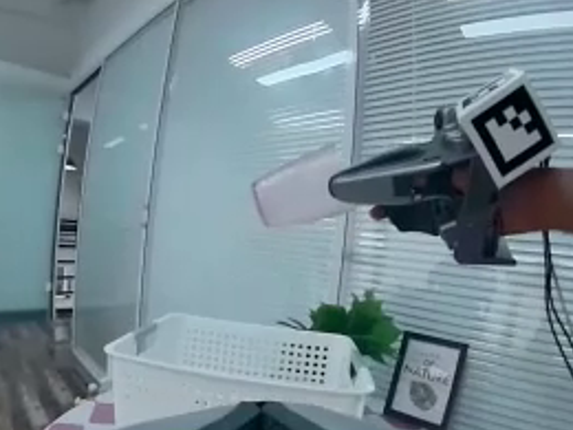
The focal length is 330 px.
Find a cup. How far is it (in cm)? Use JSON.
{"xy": [294, 197], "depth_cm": 34.2}
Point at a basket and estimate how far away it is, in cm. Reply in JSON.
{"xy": [230, 364], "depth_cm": 62.1}
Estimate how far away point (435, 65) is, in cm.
76.1
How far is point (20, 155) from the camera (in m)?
2.727
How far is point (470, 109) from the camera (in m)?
0.203
